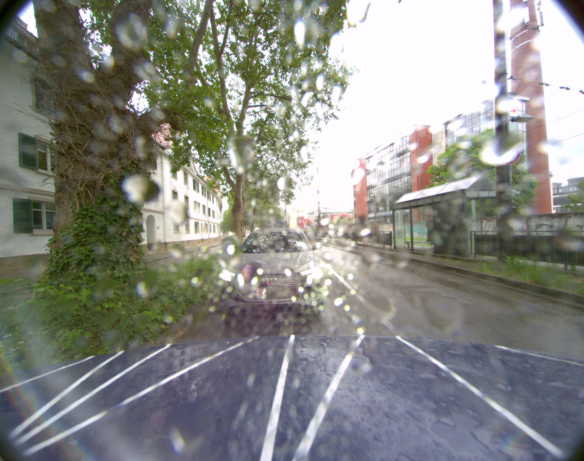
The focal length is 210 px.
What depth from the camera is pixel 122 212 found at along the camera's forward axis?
128 inches

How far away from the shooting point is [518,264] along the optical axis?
5310mm

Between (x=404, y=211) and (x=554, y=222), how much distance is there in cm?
860

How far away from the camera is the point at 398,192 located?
3709 centimetres

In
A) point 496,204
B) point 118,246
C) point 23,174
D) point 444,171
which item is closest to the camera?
point 118,246

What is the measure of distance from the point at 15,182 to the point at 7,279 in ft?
13.6

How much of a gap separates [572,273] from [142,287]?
31.5 feet

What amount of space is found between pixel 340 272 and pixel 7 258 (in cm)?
1378

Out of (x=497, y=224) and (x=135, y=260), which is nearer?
(x=135, y=260)

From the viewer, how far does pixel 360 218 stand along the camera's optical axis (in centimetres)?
4896

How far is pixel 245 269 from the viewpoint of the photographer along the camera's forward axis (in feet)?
11.6

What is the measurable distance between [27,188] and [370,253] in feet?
58.2

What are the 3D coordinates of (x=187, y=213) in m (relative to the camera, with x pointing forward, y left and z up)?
(25.42, 13.05, 2.45)

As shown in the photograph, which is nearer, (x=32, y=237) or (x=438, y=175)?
(x=32, y=237)

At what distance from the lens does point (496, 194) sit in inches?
965

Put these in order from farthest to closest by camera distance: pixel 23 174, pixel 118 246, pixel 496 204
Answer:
pixel 496 204 → pixel 23 174 → pixel 118 246

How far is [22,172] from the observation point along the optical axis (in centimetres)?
915

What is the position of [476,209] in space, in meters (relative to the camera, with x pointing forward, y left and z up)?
(7.63, -6.84, 0.88)

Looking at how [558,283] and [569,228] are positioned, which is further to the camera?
[569,228]

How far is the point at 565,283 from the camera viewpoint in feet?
15.2

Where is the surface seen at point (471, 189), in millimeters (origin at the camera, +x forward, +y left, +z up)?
(7574, -6599, 1607)

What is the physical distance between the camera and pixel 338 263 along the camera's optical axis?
9.74 metres

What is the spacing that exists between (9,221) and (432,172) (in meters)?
36.9
